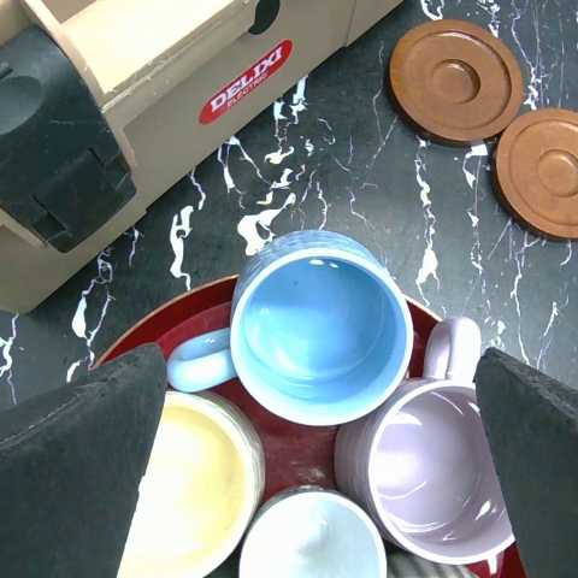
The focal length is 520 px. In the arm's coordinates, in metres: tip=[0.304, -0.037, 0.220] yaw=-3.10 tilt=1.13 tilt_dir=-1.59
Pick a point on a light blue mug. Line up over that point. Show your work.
Light blue mug: pixel (313, 346)
Going straight down, the gripper lands at: (289, 389)
Error right in the picture ≈ 0.017 m
Error up in the picture ≈ 0.029 m
Picture right, in the arm's axes = (cos(yaw), sin(yaw)) = (cos(-3.10), sin(-3.10)) = (-0.999, -0.042)
Picture up, in the arm's axes = (-sin(yaw), cos(yaw)) = (0.042, -0.999)
Move = error right * picture right + error up * picture up = 0.017 * (-0.999, -0.042) + 0.029 * (0.042, -0.999) = (-0.016, -0.030) m
Target = tip + move = (0.304, -0.037) + (-0.016, -0.030) = (0.288, -0.067) m
Length of the move = sqrt((-0.016)^2 + (-0.030)^2) = 0.034 m
Lined up before the move (within 0.02 m)? 0.034 >= 0.02, so no
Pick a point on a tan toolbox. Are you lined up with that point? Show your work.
Tan toolbox: pixel (27, 111)
Going straight down, the gripper lands at: (289, 389)
Error right in the picture ≈ -0.094 m
Error up in the picture ≈ 0.078 m
Picture right, in the arm's axes = (cos(yaw), sin(yaw)) = (cos(-3.10), sin(-3.10)) = (-0.999, -0.042)
Picture up, in the arm's axes = (-sin(yaw), cos(yaw)) = (0.042, -0.999)
Move = error right * picture right + error up * picture up = -0.094 * (-0.999, -0.042) + 0.078 * (0.042, -0.999) = (0.097, -0.074) m
Target = tip + move = (0.304, -0.037) + (0.097, -0.074) = (0.401, -0.111) m
Length of the move = sqrt(0.097^2 + (-0.074)^2) = 0.122 m
Lined up (within 0.02 m)? 0.122 >= 0.02, so no
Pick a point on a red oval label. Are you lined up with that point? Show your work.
Red oval label: pixel (246, 83)
Going straight down, the gripper lands at: (289, 389)
Error right in the picture ≈ -0.030 m
Error up in the picture ≈ 0.183 m
Picture right, in the arm's axes = (cos(yaw), sin(yaw)) = (cos(-3.10), sin(-3.10)) = (-0.999, -0.042)
Picture up, in the arm's axes = (-sin(yaw), cos(yaw)) = (0.042, -0.999)
Move = error right * picture right + error up * picture up = -0.030 * (-0.999, -0.042) + 0.183 * (0.042, -0.999) = (0.038, -0.182) m
Target = tip + move = (0.304, -0.037) + (0.038, -0.182) = (0.342, -0.219) m
Length of the move = sqrt(0.038^2 + (-0.182)^2) = 0.186 m
Lined up (within 0.02 m)? 0.186 >= 0.02, so no
